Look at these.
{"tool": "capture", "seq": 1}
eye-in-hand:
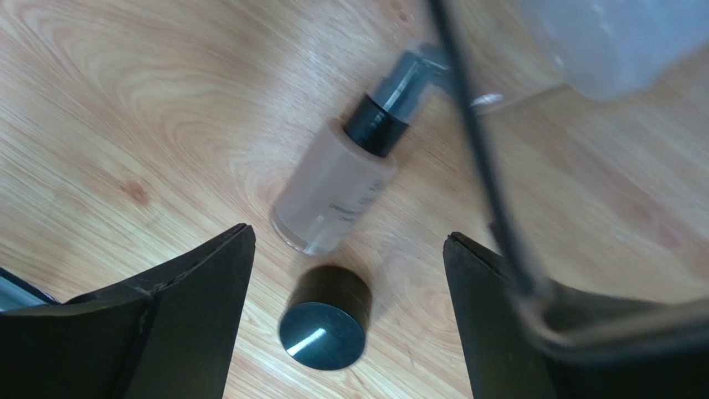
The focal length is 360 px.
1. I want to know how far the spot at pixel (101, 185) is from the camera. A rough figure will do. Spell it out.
Twenty centimetres
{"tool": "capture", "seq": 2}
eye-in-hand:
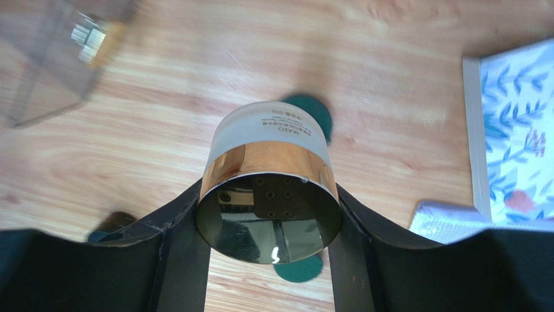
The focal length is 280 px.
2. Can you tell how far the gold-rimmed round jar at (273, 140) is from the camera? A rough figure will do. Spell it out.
Eleven centimetres
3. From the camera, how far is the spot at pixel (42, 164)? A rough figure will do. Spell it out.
Twenty-nine centimetres
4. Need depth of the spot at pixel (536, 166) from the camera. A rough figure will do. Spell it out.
Twenty centimetres
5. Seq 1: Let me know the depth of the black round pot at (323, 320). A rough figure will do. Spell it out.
Seventeen centimetres
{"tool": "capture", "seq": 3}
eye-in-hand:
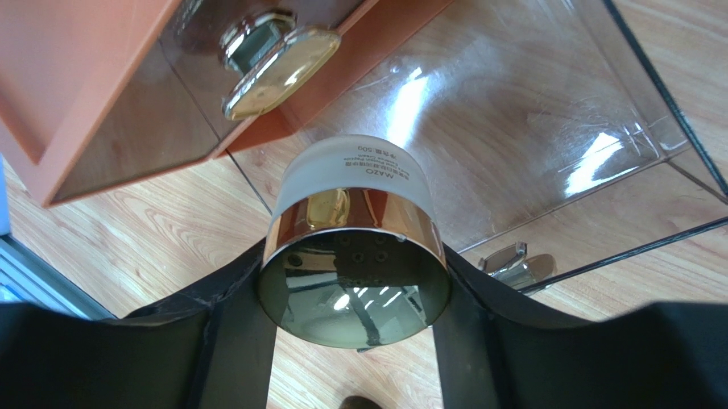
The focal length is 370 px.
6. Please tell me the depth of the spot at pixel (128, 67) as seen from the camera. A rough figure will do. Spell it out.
Eight centimetres
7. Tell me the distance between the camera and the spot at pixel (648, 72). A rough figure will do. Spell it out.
Sixteen centimetres
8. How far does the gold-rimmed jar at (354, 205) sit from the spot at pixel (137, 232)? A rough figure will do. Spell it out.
Thirty-two centimetres
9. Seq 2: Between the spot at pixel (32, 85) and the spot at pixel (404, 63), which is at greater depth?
The spot at pixel (32, 85)
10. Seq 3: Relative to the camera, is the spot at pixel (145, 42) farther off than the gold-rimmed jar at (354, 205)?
No
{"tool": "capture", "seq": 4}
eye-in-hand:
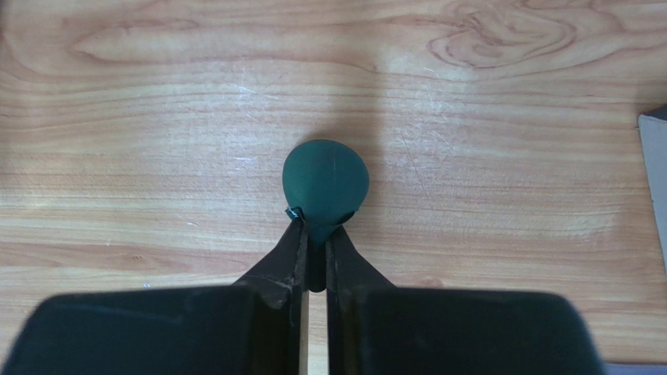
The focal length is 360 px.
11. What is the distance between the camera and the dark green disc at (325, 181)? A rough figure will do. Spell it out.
Thirteen centimetres
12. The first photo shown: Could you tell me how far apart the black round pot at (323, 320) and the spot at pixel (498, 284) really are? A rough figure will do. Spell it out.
Ten centimetres
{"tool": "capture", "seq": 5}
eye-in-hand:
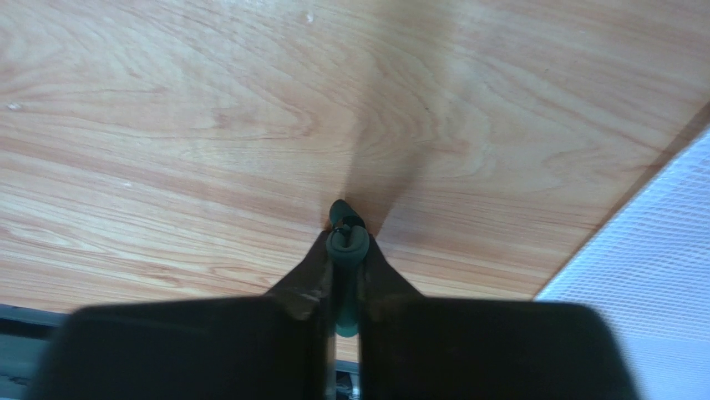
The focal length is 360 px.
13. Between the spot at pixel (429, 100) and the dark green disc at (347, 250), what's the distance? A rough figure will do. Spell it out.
Five centimetres
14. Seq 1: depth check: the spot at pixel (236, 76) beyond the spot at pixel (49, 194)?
No
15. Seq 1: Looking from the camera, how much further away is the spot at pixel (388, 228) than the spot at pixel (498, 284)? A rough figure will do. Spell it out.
Nine centimetres
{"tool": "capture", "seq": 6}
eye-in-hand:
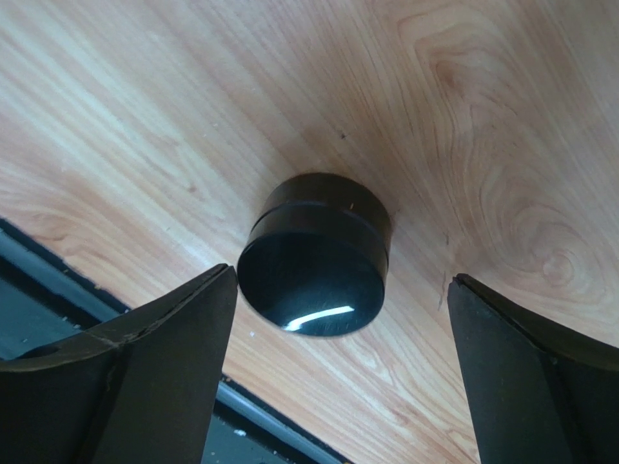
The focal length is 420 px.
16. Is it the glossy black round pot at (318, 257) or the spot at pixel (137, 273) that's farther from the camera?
The spot at pixel (137, 273)
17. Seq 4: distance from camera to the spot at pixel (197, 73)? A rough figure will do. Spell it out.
Thirteen centimetres
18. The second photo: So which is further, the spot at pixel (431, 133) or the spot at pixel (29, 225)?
The spot at pixel (29, 225)
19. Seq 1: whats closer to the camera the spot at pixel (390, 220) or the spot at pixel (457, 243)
The spot at pixel (457, 243)
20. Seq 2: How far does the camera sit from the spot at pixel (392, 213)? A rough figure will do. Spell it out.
Twenty-five centimetres
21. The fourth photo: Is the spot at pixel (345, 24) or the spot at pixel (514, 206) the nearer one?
The spot at pixel (345, 24)
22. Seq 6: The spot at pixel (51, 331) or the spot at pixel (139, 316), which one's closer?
The spot at pixel (139, 316)
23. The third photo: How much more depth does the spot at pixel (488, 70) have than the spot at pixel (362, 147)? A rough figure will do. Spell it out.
Six centimetres
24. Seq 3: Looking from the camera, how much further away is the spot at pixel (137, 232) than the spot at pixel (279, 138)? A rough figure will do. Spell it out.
Twelve centimetres
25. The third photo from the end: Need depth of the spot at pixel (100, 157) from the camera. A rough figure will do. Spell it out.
Fourteen centimetres
